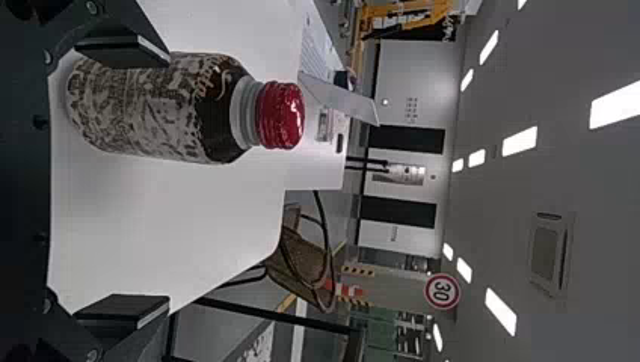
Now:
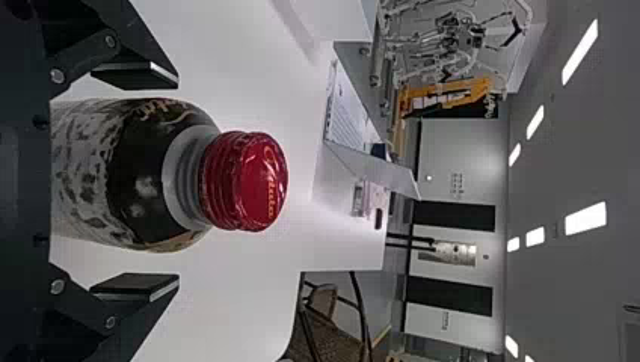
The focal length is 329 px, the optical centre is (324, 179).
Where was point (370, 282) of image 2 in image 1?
[330, 202]
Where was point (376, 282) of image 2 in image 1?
[334, 202]
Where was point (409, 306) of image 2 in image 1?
[363, 223]
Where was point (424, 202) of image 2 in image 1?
[381, 127]
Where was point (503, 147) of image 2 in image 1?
[457, 71]
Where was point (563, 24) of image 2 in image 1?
out of view
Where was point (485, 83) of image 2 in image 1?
[445, 4]
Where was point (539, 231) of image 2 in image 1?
[481, 153]
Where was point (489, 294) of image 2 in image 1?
[433, 210]
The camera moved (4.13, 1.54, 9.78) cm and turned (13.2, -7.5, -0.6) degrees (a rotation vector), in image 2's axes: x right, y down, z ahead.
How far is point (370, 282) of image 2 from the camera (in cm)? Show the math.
In image 1: (330, 202)
Lens distortion: small
With the camera's turn undone = (330, 202) rotated by (-13.2, 7.5, 0.6) degrees = (374, 282)
Parallax in x = 374 − 370 = 4 px, too small to triangulate
Depth by eye ≈ 503.8 cm
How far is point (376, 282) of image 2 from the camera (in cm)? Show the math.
In image 1: (334, 202)
Lens distortion: small
With the camera's turn undone = (334, 202) rotated by (-13.2, 7.5, 0.6) degrees = (378, 282)
Parallax in x = 378 − 376 = 2 px, too small to triangulate
Depth by eye ≈ 542.2 cm
